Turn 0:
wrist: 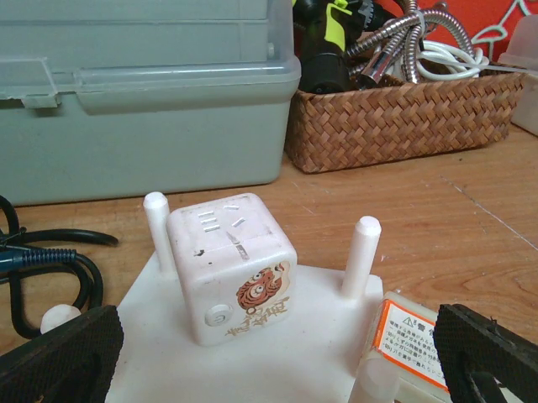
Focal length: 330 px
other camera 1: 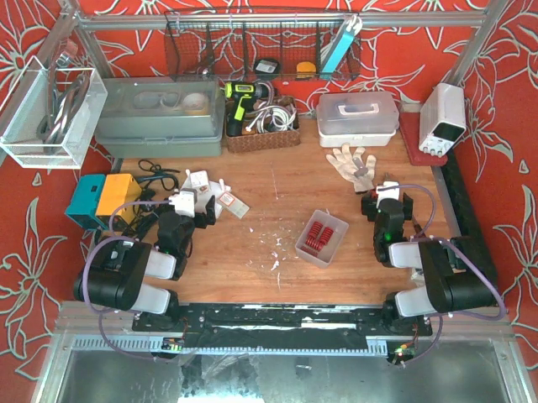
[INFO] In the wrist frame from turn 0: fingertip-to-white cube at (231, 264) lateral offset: Left 2cm.
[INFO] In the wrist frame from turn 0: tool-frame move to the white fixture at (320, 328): Right 2cm, down 7cm and forward 7cm.
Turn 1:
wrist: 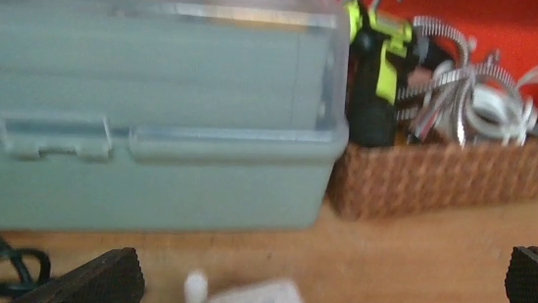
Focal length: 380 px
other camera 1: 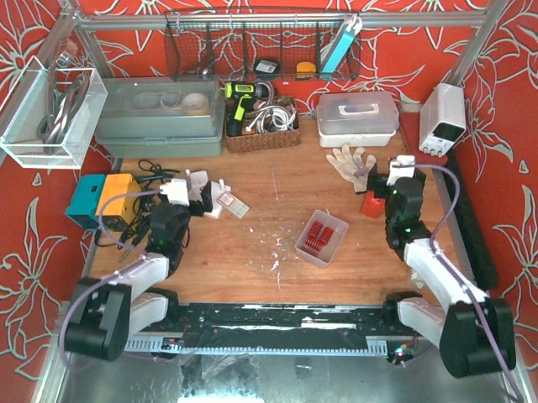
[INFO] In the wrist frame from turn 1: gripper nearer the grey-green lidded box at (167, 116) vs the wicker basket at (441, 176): The grey-green lidded box.
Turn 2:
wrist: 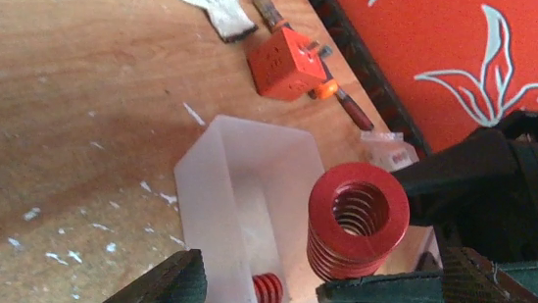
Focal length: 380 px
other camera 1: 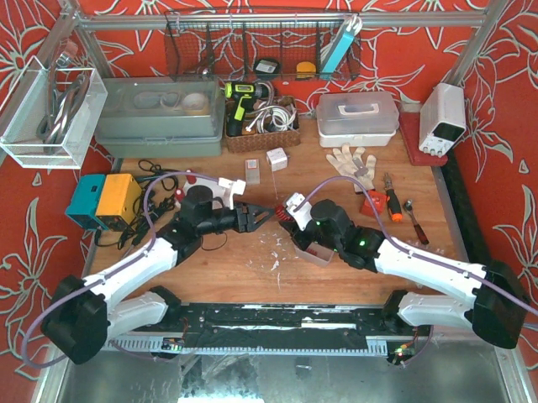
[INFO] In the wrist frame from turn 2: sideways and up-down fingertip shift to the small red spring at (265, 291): Left 4cm and down 16cm.
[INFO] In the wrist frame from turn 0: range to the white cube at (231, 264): 15cm.
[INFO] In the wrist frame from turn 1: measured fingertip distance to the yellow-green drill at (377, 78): 32cm.
